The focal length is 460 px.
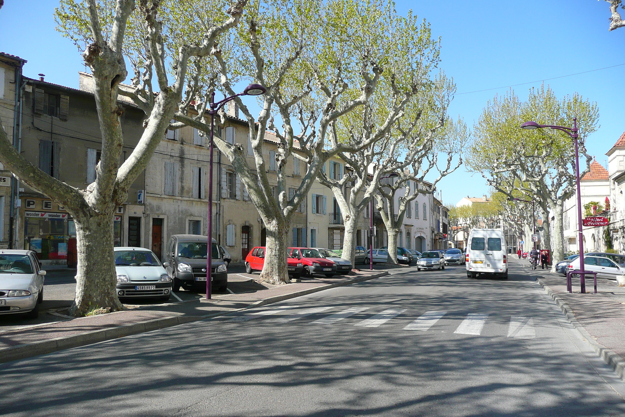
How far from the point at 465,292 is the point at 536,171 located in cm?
2269

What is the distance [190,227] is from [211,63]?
50.0 feet

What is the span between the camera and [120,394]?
4.80 m

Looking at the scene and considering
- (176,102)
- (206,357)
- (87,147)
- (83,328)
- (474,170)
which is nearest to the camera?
(206,357)

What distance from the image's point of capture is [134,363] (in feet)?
20.2

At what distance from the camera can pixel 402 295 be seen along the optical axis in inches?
580

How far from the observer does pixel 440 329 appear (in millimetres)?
8609

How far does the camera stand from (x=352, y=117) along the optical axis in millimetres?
26172

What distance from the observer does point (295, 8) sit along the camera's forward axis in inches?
653

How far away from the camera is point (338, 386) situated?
5.07m

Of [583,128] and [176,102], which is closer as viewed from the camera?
[176,102]

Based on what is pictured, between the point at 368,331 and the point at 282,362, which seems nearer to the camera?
the point at 282,362

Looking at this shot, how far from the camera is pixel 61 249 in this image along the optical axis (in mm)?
23609

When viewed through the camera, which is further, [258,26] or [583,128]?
[583,128]

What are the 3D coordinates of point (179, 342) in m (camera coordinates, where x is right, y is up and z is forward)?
(-2.20, -2.20, 7.63)

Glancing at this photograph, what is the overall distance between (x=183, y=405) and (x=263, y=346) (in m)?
2.74

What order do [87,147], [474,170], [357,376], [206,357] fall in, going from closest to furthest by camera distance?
[357,376]
[206,357]
[87,147]
[474,170]

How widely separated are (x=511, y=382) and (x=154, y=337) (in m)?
5.86

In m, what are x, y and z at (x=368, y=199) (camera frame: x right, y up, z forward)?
(3.36, 0.54, 27.56)

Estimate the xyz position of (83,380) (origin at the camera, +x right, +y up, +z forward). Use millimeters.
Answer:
(-2657, -1992, 5375)

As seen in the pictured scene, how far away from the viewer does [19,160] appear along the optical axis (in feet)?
28.8

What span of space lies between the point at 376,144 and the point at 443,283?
14.2 m

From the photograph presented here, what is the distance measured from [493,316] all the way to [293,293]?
674 centimetres
